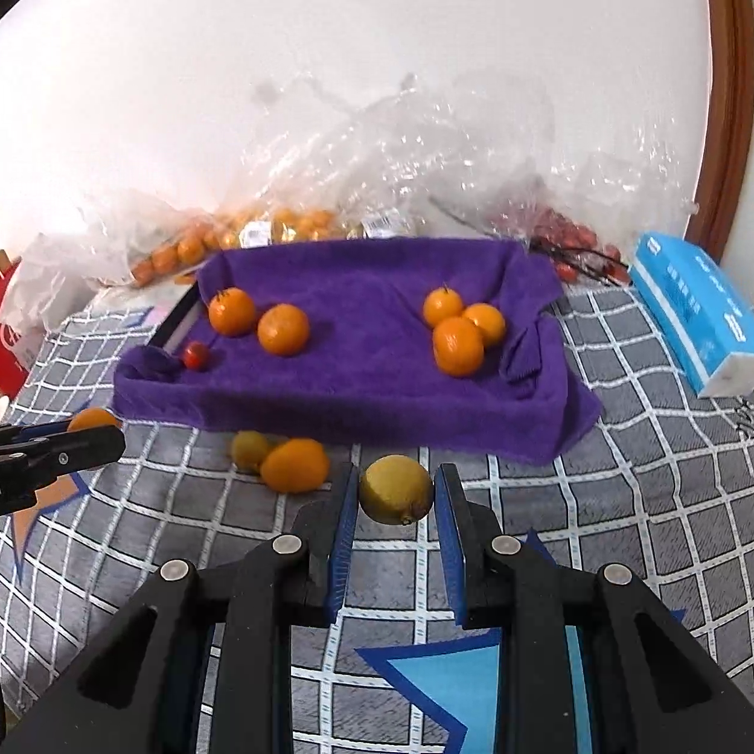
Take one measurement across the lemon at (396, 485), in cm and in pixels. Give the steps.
Physical span ~ 2.3 cm
Edges: (396, 454), (396, 525)
Apparent span = 525 - 454 = 71 px
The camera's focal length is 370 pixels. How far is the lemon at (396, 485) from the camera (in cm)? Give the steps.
Distance from the camera = focal length * physical span / apparent span = 370 * 2.3 / 71 = 12.0 cm
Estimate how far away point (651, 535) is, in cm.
16.1
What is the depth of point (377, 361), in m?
0.278
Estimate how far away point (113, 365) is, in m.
0.311
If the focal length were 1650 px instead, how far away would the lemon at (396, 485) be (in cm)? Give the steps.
Distance from the camera = focal length * physical span / apparent span = 1650 * 2.3 / 71 = 53.5 cm
